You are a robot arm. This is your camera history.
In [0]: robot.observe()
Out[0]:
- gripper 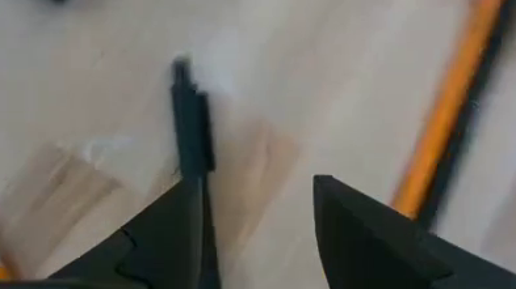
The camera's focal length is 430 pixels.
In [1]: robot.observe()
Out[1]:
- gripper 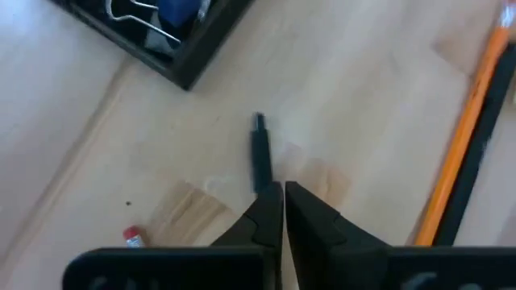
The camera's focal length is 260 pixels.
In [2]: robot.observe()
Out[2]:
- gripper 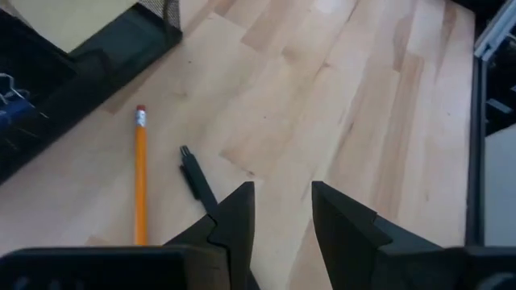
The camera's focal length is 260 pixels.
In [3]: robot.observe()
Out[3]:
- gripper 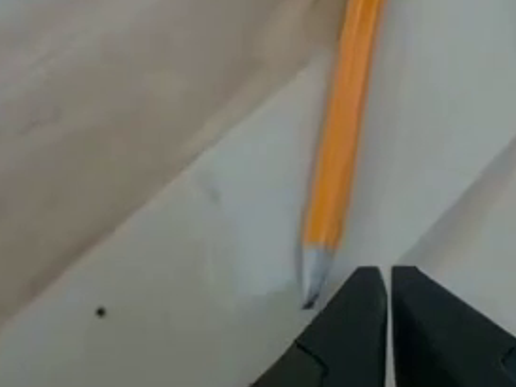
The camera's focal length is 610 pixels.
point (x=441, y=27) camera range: 14.3 cm
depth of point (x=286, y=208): 13.0 cm
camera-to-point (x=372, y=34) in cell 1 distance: 15.7 cm
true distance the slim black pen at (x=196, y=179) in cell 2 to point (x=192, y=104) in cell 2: 7.2 cm
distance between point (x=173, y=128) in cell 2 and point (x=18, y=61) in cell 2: 11.4 cm
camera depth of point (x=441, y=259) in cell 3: 13.5 cm
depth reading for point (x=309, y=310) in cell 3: 12.8 cm
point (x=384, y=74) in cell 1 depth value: 15.6 cm
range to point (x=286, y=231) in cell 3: 13.0 cm
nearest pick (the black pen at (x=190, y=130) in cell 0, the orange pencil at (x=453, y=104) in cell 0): the black pen
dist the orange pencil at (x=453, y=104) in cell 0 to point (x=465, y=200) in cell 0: 4.3 cm
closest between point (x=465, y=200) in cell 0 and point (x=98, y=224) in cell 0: point (x=98, y=224) in cell 0
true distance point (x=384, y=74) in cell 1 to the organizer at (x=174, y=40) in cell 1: 12.2 cm
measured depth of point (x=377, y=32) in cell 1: 15.7 cm
